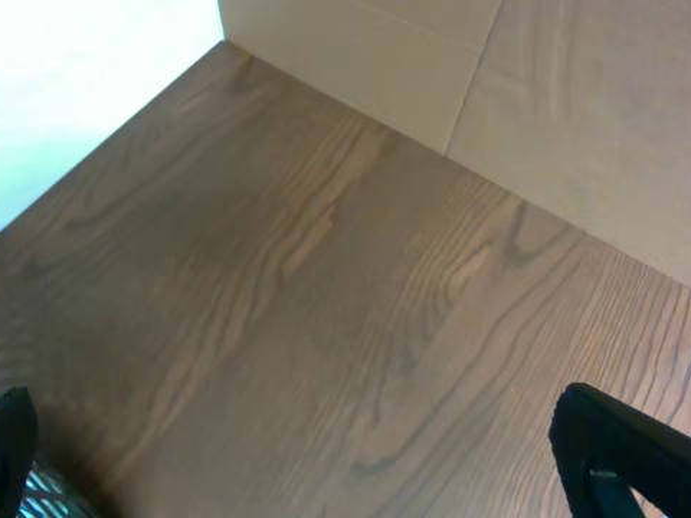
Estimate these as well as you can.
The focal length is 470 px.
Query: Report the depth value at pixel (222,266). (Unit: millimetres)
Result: 578
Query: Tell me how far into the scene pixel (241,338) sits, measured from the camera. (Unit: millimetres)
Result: 539
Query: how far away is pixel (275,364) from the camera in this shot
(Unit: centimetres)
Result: 52.8
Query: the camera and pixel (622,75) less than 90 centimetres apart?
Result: yep
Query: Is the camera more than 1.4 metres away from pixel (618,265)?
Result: nope
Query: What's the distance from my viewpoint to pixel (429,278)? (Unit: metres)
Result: 0.586
